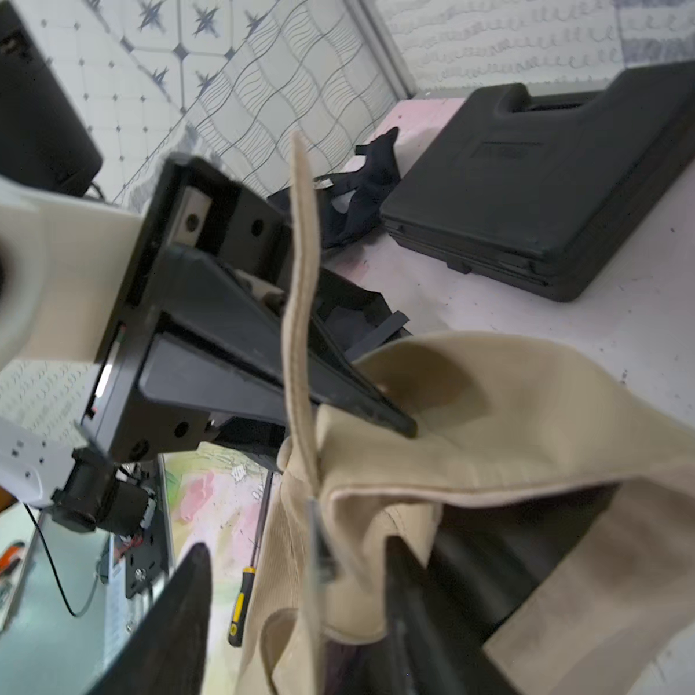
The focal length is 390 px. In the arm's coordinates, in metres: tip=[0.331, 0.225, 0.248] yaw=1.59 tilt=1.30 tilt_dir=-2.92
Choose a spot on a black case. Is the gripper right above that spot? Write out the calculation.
Black case: pixel (531, 186)
Where the gripper would land: (529, 673)
Gap right in the picture ≈ 0.134 m
Gap up in the picture ≈ 0.292 m
Picture right, in the arm's axes = (cos(yaw), sin(yaw)) = (cos(1.59), sin(1.59)) = (-0.019, 1.000)
Picture up, in the arm's axes = (-sin(yaw), cos(yaw)) = (-1.000, -0.019)
Move = gap right * picture right + gap up * picture up = 0.134 * (-0.019, 1.000) + 0.292 * (-1.000, -0.019) = (-0.295, 0.128) m
Goal = tip + move = (0.331, 0.225) + (-0.295, 0.128) = (0.036, 0.353) m
Length of the move = sqrt((-0.295)^2 + 0.128^2) = 0.322 m
Lined up (within 0.02 m)? 0.322 >= 0.02, so no
